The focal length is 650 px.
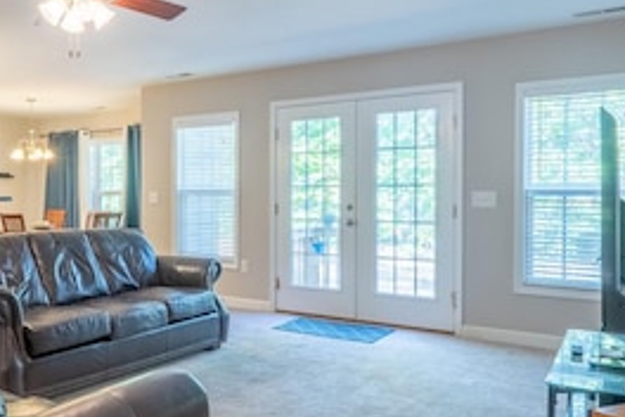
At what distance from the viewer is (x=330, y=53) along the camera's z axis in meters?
5.89

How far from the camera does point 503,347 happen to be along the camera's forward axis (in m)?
5.38

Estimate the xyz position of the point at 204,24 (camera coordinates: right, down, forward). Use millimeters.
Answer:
(-801, -1336, 4652)

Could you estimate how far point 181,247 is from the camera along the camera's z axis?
699 cm

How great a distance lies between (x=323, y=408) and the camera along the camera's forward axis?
140 inches

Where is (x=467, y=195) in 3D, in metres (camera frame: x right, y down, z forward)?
(1.16, -0.11, 5.69)

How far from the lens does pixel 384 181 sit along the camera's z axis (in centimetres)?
597

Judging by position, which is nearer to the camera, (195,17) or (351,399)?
(351,399)

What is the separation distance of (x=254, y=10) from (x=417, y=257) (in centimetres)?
261

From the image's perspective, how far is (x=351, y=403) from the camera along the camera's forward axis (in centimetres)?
368

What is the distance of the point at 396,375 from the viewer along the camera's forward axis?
4324mm

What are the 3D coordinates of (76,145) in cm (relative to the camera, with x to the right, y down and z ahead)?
(-354, -95, 917)

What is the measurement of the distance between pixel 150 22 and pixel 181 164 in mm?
2631

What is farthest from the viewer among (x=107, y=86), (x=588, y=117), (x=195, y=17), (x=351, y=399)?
(x=107, y=86)

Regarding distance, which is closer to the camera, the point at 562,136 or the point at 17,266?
the point at 17,266

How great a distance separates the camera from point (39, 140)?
30.5ft

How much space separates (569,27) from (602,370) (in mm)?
3478

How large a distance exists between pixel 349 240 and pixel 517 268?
1.36 m

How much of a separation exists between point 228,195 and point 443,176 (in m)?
2.15

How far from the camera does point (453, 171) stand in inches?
226

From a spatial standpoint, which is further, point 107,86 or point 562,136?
point 107,86

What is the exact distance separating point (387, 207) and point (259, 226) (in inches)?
51.9

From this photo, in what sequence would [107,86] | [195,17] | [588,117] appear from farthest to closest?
[107,86], [588,117], [195,17]
